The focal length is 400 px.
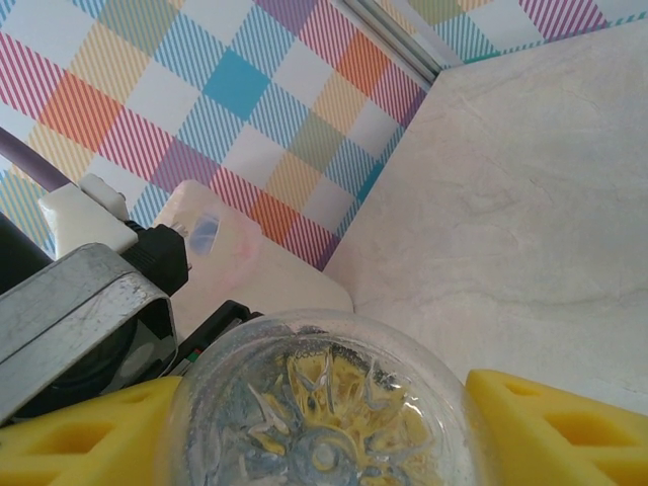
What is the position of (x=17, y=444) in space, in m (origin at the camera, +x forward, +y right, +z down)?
(0.062, -0.047, 0.031)

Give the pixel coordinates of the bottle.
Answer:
(319, 405)

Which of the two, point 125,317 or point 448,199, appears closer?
point 125,317

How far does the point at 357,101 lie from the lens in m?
0.767

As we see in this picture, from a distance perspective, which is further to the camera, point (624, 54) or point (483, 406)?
point (624, 54)

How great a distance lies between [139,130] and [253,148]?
0.621 ft

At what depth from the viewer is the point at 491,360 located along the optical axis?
0.387 meters

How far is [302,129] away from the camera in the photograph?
73.9 centimetres

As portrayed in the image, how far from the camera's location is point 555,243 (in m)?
0.392

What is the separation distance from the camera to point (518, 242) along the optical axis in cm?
42.7

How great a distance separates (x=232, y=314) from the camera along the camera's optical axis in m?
0.163

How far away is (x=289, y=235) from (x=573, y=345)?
53.2cm

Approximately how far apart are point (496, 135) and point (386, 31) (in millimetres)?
336

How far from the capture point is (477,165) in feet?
1.763

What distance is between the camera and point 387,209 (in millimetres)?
669

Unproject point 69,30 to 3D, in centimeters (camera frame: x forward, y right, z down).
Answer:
(57.6, -36.5, -31.2)

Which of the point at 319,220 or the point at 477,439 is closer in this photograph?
the point at 477,439
